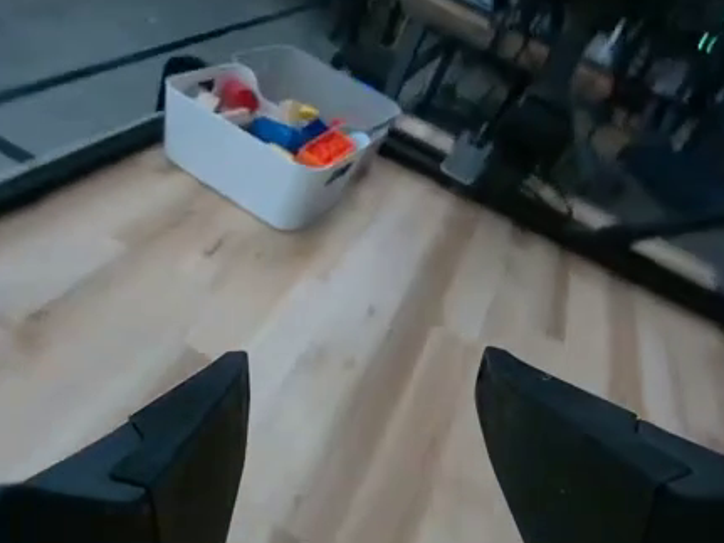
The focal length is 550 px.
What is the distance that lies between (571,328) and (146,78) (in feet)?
8.377

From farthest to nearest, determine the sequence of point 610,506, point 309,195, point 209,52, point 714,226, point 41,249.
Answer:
point 209,52
point 714,226
point 309,195
point 41,249
point 610,506

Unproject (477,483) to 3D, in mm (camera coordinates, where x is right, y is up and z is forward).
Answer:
(84, -156, 406)

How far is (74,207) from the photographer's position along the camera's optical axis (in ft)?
1.525

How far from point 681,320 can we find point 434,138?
0.429m

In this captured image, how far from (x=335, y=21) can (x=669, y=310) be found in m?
4.022

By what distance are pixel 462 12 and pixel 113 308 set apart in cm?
184.6

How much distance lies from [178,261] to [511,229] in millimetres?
464

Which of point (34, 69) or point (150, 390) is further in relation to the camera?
point (34, 69)

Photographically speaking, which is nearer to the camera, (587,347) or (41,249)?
(41,249)

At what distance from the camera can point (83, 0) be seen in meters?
3.041

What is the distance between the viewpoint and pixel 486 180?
77.2 centimetres

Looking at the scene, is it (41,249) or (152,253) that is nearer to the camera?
(41,249)

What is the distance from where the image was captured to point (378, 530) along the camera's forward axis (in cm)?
34.6

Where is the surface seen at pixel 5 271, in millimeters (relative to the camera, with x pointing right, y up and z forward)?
(-268, 0, 383)

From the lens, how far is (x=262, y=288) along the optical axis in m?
0.480

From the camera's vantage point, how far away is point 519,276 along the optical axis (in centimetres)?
66.6

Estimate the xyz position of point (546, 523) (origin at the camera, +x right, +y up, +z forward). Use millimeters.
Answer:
(28, -38, 83)

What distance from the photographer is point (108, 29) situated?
9.391 ft

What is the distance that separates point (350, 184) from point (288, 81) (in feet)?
0.637

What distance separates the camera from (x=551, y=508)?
8.2 centimetres

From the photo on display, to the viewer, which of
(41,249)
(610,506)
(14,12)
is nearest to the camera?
(610,506)

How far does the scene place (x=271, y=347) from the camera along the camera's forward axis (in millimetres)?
431
